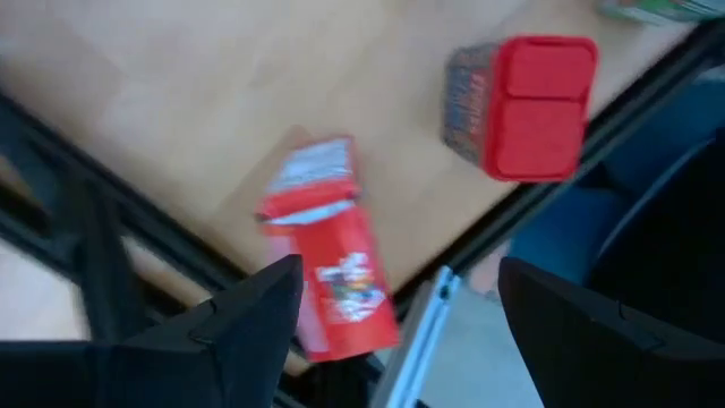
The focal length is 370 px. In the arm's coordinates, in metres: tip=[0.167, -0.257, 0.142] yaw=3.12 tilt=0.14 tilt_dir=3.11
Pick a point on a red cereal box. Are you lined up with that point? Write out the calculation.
Red cereal box: at (313, 215)
Spot straight below the gripper: (351, 160)
Error right in the picture ≈ -0.025 m
Error up in the picture ≈ 0.007 m (measured parallel to the ground, though from here the point appears below the landing spot)
Picture right, in the arm's axes = (cos(yaw), sin(yaw)) = (cos(3.12), sin(3.12)) = (-1.000, 0.022)
Picture up, in the arm's axes = (-sin(yaw), cos(yaw)) = (-0.022, -1.000)
Move = error right * picture right + error up * picture up = -0.025 * (-1.000, 0.022) + 0.007 * (-0.022, -1.000) = (0.025, -0.008) m
Target = tip + move = (0.167, -0.257) + (0.025, -0.008) = (0.192, -0.265) m
Length of the move = sqrt(0.025^2 + (-0.008)^2) = 0.026 m
Lined up (within 0.02 m)? 0.026 >= 0.02, so no
